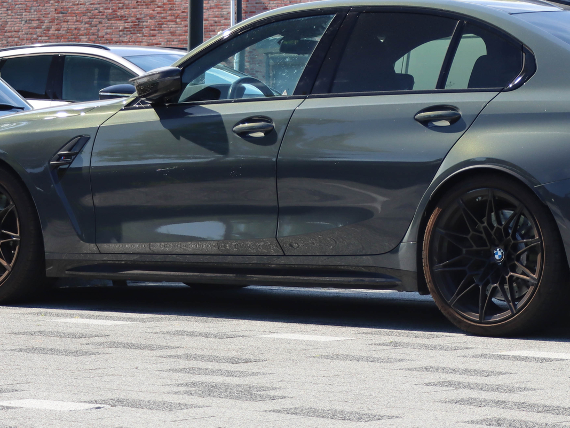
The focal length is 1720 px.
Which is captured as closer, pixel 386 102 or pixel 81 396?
pixel 81 396

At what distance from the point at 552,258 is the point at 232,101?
205cm

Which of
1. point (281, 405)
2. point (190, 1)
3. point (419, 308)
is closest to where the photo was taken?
point (281, 405)

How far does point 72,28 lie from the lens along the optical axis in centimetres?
3842

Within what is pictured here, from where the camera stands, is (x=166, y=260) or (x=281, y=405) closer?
(x=281, y=405)

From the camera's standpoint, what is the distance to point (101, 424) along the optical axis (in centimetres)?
570

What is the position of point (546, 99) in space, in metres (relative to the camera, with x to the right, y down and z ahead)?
(1.19, -0.52, 7.73)

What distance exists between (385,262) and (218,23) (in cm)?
2903

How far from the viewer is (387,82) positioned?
838 centimetres

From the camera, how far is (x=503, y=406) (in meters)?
6.02

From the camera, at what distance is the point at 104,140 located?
921cm

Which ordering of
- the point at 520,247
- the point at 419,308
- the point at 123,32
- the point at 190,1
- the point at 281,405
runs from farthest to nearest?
the point at 123,32, the point at 190,1, the point at 419,308, the point at 520,247, the point at 281,405

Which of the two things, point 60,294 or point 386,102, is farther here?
point 60,294

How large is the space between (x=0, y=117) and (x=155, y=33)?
27.6 metres

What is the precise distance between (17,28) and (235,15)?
22.2ft

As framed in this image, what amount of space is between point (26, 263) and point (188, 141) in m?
1.32

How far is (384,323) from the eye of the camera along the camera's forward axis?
8897mm

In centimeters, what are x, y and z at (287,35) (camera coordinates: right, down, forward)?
(1, -91, 879)

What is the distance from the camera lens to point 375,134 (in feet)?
26.8

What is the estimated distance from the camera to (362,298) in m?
10.3

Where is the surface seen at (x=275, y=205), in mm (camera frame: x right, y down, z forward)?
(-48, -40, 8502)

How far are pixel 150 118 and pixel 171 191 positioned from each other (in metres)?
0.44

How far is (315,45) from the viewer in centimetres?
866
